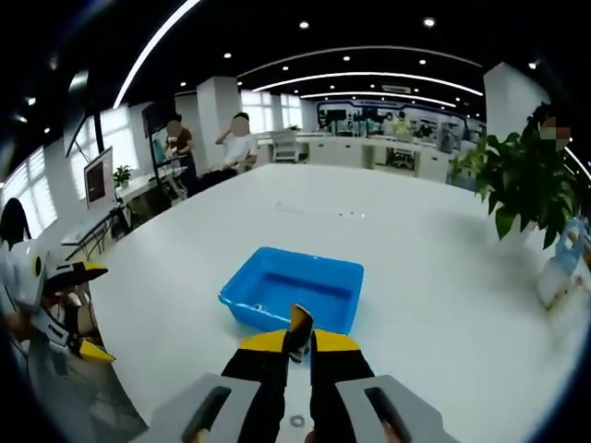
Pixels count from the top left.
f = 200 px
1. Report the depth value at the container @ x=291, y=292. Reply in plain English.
Around 295 mm.
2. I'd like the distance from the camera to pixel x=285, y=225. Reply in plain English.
That's 482 mm.
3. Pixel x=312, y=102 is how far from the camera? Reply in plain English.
I'd say 5104 mm.
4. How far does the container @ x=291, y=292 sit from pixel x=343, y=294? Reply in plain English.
Looks like 80 mm.
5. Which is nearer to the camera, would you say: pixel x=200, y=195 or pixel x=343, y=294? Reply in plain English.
Pixel x=343, y=294 is closest.
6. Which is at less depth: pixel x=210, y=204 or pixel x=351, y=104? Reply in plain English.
Pixel x=210, y=204 is nearer the lens.
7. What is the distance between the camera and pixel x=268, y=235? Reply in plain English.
Its depth is about 449 mm.
